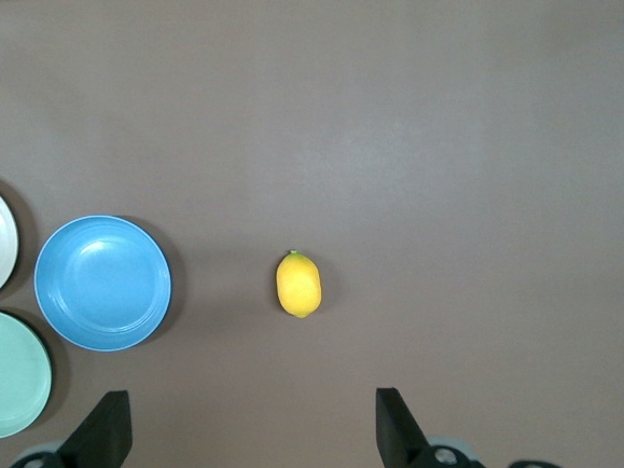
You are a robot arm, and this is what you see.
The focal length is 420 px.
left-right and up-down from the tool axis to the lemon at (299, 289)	right 3.7 centimeters, down 4.4 centimeters
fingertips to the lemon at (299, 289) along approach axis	37.7 centimeters
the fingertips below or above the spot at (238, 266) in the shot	below
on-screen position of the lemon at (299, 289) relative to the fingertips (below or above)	above
